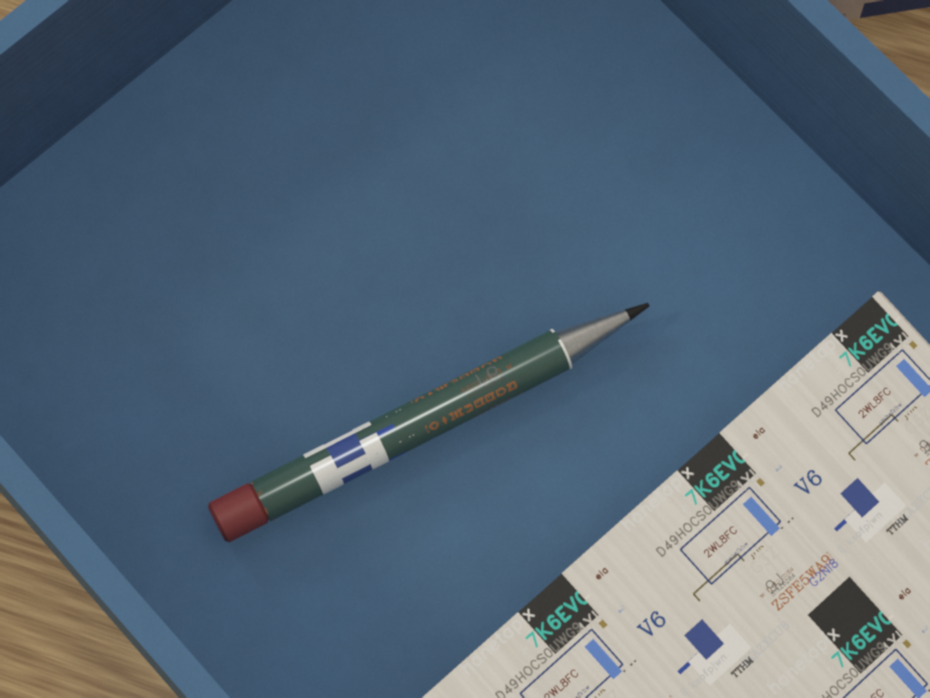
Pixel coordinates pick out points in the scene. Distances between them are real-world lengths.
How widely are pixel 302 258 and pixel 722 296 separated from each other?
0.127m

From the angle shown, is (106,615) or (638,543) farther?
(106,615)

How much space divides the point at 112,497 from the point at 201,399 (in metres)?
0.039

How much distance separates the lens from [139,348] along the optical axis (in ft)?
2.518

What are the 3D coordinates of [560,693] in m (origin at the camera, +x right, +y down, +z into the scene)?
(0.024, 0.088, 0.655)

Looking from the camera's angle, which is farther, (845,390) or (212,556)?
(212,556)

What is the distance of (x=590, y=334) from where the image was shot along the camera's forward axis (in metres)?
0.755

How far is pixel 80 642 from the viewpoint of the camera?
0.744 m

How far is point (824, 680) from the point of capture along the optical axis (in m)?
0.661

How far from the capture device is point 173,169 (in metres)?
0.785

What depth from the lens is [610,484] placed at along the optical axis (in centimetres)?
75.2

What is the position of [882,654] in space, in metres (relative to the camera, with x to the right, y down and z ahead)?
(0.108, 0.079, 0.663)

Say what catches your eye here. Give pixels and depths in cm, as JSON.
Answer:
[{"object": "marker", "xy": [410, 424], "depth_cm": 74.5}]

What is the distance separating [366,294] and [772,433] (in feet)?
0.501

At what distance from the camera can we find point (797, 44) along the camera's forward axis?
73.6 cm

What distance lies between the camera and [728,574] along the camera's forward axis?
26.17 inches

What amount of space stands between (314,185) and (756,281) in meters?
0.137
